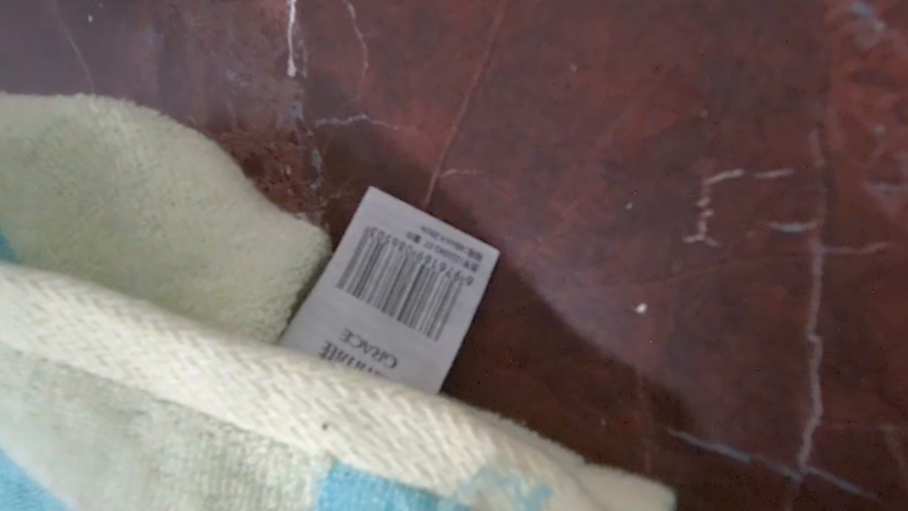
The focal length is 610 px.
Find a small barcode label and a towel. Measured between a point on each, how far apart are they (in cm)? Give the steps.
Small barcode label: at (389, 275), depth ~ 11.8 cm
Towel: at (41, 392), depth ~ 10.9 cm
Difference across the image ~ 6.3 cm
Depth difference = 11.8 - 10.9 = 0.9 cm
Straight-line distance = sqrt(difference across the image**2 + depth difference**2) = sqrt(6.3**2 + 0.9**2) = 6.4 cm
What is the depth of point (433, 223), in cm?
11.8
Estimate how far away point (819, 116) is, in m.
0.09
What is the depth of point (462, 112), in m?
0.11
